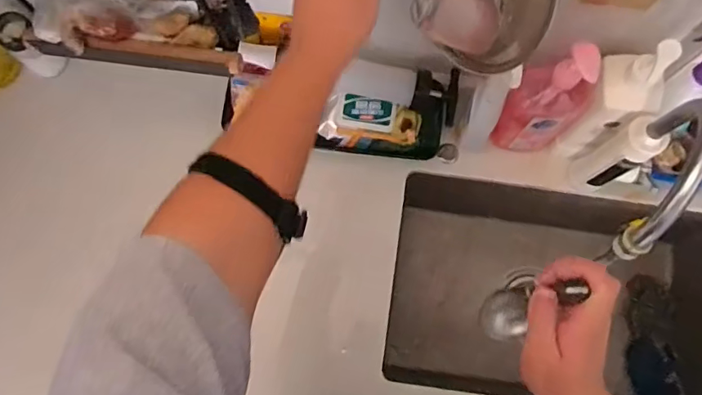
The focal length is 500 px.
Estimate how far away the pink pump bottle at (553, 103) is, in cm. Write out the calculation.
Edge pixels: (589, 42), (514, 151)
Actual span ≈ 19.2 cm
Span in the image = √((589 - 514)² + (151 - 42)²) = 132 px
Depth = focal length · actual span / span in the image = 500 · 19.2 / 132 = 72.7 cm
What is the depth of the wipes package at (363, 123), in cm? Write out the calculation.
Edge pixels: (324, 116), (419, 133)
Actual span ≈ 15.6 cm
Span in the image = √((419 - 324)² + (133 - 116)²) = 97 px
Depth = focal length · actual span / span in the image = 500 · 15.6 / 97 = 80.4 cm
